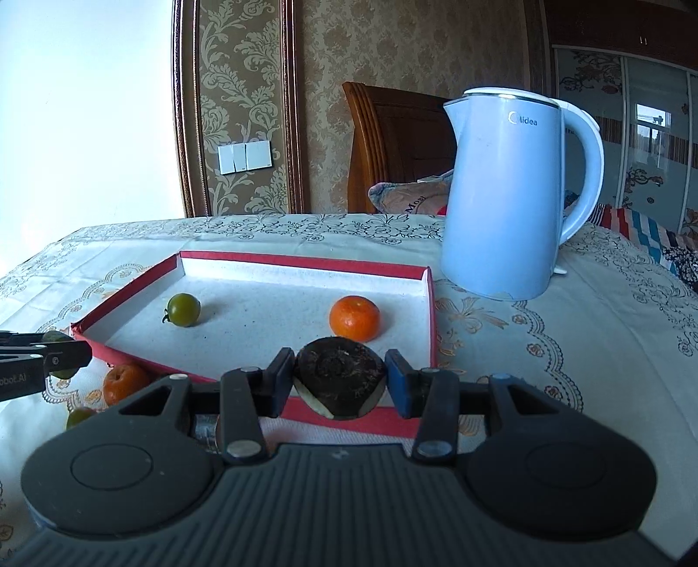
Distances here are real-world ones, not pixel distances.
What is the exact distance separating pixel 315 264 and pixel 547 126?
0.297 metres

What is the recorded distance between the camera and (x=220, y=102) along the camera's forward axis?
0.841 metres

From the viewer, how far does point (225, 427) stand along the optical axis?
0.063 meters

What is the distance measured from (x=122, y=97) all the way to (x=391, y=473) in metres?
1.067

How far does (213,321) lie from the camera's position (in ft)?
1.017

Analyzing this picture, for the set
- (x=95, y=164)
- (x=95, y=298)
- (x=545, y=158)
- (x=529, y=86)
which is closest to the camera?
(x=545, y=158)

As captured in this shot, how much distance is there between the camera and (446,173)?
4.630ft

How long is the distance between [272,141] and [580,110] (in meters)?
0.920

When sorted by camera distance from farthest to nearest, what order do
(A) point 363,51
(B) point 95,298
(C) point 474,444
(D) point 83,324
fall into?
(A) point 363,51
(B) point 95,298
(D) point 83,324
(C) point 474,444

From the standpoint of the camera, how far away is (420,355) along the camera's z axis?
25.8 centimetres

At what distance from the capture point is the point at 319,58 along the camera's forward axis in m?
1.016

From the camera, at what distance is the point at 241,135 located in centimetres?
92.2

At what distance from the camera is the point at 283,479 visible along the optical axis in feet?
0.157

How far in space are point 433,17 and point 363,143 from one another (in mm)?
943

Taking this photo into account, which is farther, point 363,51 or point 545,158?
point 363,51

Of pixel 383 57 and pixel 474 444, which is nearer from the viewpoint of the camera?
pixel 474 444

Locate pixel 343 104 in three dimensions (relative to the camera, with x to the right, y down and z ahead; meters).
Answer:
(0.015, -0.671, 1.149)

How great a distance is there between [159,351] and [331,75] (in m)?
1.168

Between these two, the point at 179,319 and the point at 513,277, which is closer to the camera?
the point at 179,319

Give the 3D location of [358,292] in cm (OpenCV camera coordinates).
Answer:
(2.1, 1.8, 35.1)

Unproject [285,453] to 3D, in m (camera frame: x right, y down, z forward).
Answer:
(-0.010, 0.034, 0.054)

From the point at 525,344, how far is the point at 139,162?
1022 mm

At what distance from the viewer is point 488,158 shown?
301 millimetres
